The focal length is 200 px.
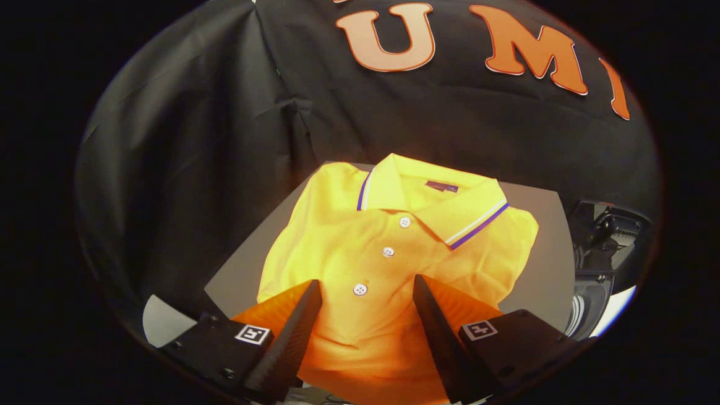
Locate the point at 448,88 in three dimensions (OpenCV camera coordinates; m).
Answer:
(0.293, -0.438, 0.528)

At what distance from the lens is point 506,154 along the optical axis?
1.872ft

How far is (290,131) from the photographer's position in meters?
0.798

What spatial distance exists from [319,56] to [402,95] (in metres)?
0.415

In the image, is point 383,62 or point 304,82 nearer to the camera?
point 383,62

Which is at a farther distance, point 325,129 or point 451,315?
point 325,129

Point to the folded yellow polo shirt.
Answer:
(393, 244)

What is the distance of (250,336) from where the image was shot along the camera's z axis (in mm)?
61

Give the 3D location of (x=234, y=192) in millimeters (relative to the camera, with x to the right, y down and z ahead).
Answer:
(-442, -40, 619)

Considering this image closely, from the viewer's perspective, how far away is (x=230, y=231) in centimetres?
61.8

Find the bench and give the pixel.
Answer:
(541, 281)

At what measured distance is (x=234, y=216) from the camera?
0.631 m

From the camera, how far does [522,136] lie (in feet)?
1.604

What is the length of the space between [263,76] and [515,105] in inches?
36.39

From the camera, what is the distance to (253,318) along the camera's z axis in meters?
0.085

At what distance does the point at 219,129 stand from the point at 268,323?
2.269ft

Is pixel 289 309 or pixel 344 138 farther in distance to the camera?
pixel 344 138

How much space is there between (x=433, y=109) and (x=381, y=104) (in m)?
0.209

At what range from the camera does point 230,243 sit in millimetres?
620
